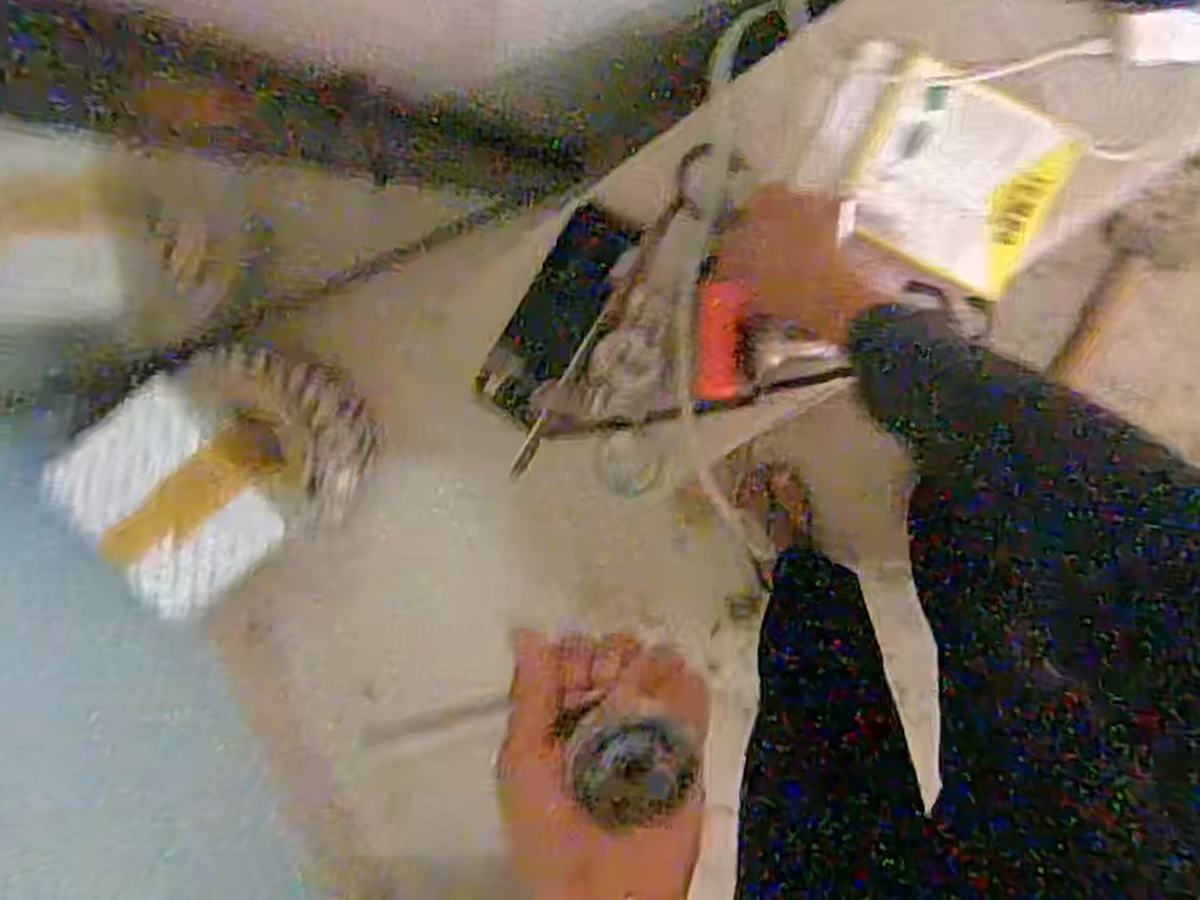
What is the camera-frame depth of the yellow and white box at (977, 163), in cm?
64.2
